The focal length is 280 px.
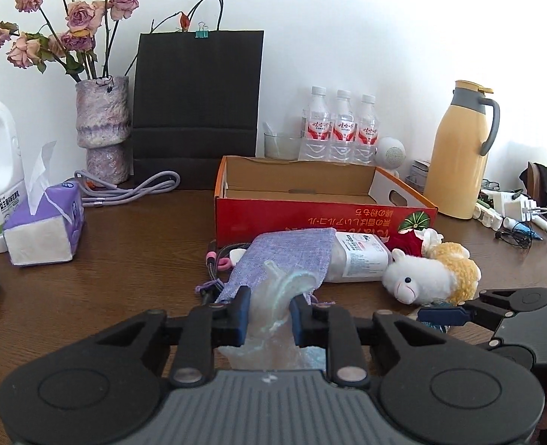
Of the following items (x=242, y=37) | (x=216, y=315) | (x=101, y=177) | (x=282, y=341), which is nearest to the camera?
(x=216, y=315)

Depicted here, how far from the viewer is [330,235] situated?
311 millimetres

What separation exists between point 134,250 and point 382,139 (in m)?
0.60

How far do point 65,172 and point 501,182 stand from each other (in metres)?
1.41

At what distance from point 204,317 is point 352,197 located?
1.755ft

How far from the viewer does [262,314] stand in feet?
0.42

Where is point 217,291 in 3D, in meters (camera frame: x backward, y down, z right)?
(-0.267, 0.067, -0.055)

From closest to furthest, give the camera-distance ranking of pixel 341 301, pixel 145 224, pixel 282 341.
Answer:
1. pixel 282 341
2. pixel 341 301
3. pixel 145 224

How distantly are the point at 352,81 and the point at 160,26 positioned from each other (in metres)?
0.46

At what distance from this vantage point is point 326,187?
578 millimetres

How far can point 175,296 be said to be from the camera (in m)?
0.27

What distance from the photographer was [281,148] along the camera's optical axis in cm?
59.7

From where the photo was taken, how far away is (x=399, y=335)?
0.246 feet

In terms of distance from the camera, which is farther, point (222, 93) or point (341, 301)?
point (222, 93)

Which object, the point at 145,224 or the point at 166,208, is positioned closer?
the point at 145,224

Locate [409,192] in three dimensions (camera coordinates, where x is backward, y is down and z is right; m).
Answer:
(-0.455, -0.054, 0.240)

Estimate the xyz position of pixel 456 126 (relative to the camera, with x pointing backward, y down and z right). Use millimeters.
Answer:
(-488, -209, 397)

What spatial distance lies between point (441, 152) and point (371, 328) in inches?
23.32

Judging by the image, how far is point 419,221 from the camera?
38.0 cm

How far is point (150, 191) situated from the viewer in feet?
1.66

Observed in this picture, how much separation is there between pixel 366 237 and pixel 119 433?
0.33 metres

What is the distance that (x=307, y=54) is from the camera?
0.56 meters

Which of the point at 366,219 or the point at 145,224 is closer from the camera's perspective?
the point at 366,219
